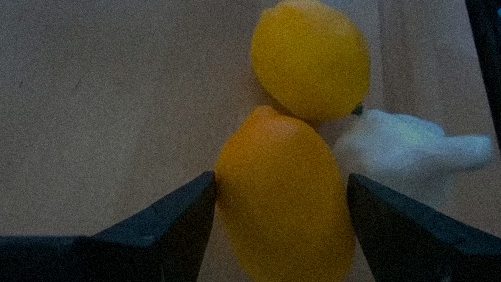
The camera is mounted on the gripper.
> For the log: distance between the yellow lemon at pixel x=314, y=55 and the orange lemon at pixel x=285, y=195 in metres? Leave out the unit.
0.065
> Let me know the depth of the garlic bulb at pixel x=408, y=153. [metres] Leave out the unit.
0.114
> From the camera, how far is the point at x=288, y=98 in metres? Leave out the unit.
0.138
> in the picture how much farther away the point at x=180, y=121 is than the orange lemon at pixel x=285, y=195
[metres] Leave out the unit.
0.045
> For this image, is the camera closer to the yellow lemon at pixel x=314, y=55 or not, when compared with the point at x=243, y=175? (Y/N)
N.
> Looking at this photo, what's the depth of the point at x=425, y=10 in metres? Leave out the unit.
0.227
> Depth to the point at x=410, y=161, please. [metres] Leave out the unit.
0.113
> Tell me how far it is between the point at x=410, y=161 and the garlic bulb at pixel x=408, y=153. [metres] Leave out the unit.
0.003
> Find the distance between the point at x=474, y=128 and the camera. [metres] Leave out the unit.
0.193
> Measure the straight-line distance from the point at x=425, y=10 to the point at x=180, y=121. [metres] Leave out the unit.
0.224
